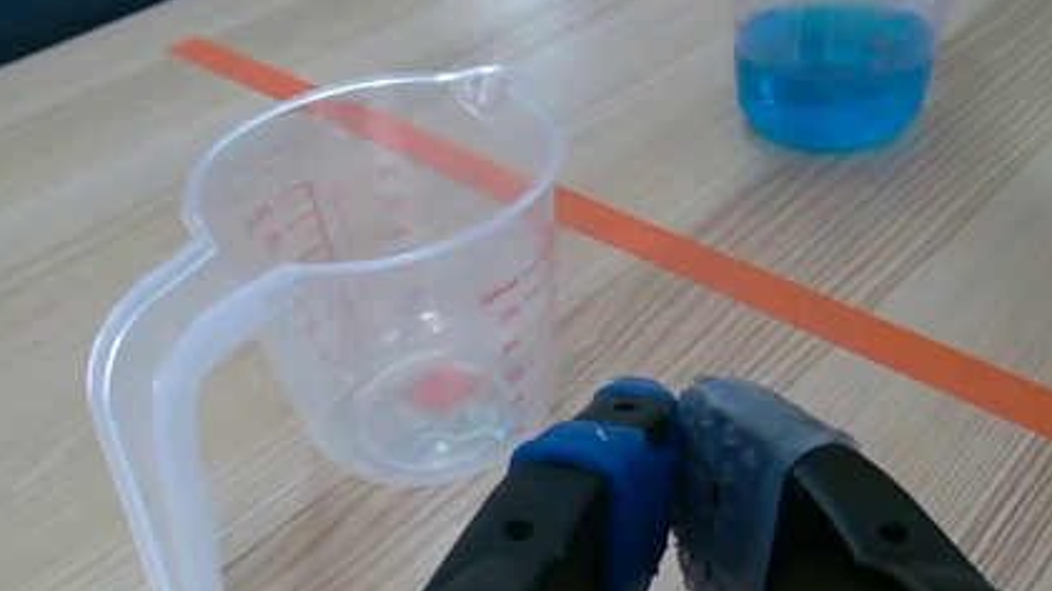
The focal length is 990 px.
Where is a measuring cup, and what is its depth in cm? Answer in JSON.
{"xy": [369, 221], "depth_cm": 29.7}
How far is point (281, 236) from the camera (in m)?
0.28
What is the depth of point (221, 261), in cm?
22.5
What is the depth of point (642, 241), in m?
0.36
